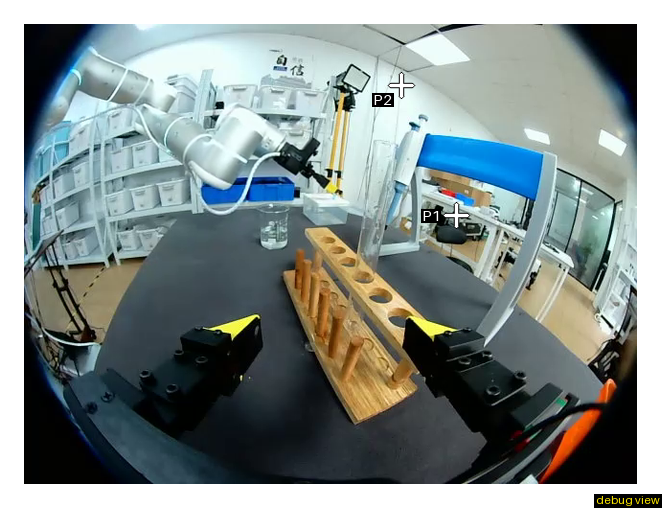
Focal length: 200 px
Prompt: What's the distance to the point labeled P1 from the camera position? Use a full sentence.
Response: The depth at the point labeled P1 is 2.80 m.

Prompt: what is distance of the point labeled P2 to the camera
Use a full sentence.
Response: From the viewpoint of this photo, the point labeled P2 is 2.18 m away.

